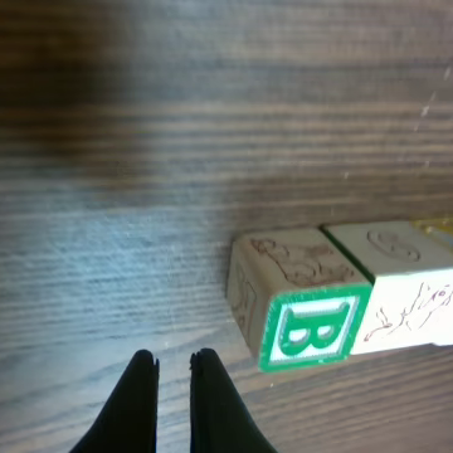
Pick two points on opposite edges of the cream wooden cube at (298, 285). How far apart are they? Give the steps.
Physical span ≈ 4.0 cm
Endpoints: (293, 230), (306, 366)
Apparent span = √((306 - 293)² + (366 - 230)²) = 137 px
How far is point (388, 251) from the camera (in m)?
0.12
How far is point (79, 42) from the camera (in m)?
0.09
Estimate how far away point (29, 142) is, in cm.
10.2
